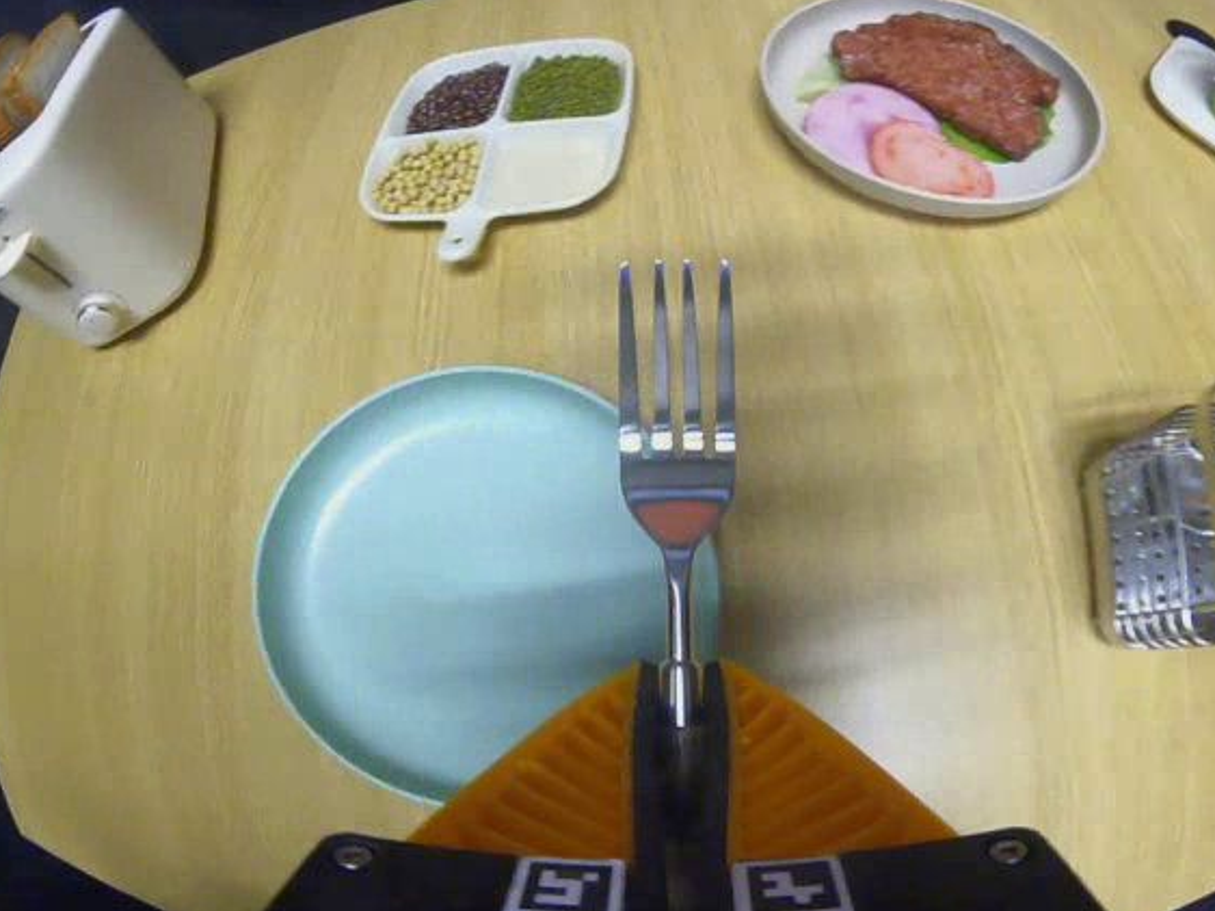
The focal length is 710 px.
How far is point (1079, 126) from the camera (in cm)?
35.1
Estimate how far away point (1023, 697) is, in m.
0.245
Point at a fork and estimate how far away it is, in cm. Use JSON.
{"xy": [679, 526], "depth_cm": 14.8}
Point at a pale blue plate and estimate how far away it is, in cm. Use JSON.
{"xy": [459, 576], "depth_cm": 29.1}
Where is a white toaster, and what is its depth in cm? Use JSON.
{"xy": [113, 223], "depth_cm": 30.3}
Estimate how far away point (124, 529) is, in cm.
32.6
